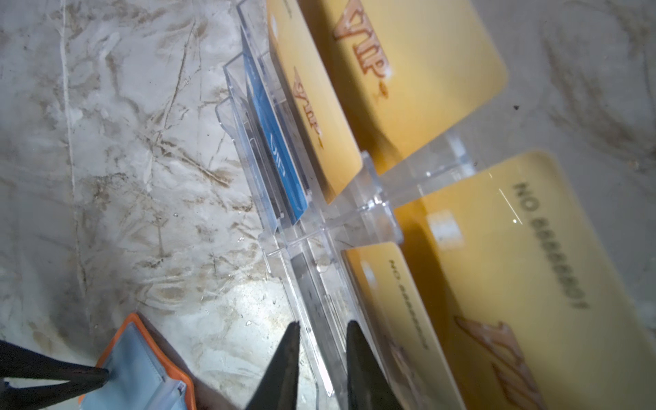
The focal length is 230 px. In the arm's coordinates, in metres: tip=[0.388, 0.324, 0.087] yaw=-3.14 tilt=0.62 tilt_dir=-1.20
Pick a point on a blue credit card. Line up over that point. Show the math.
Blue credit card: pixel (281, 155)
Going straight down, the gripper lands at: (345, 291)
Offset right in the image ≈ -0.022 m
Offset up in the image ≈ 0.074 m
Image right, in the arm's axes = (cos(yaw), sin(yaw)) = (cos(-3.14), sin(-3.14)) = (-1.000, -0.002)
Image up, in the arm's axes = (-sin(yaw), cos(yaw)) = (0.002, -1.000)
Move = offset right × image right + offset up × image up = -0.022 × (-1.000, -0.002) + 0.074 × (0.002, -1.000) = (0.022, -0.074) m
Goal = tip + move = (0.388, 0.324) + (0.022, -0.074) = (0.410, 0.250) m
Distance to move = √(0.022² + (-0.074)²) = 0.077 m
Already lined up (within 0.02 m)? 0.077 ≥ 0.02, so no
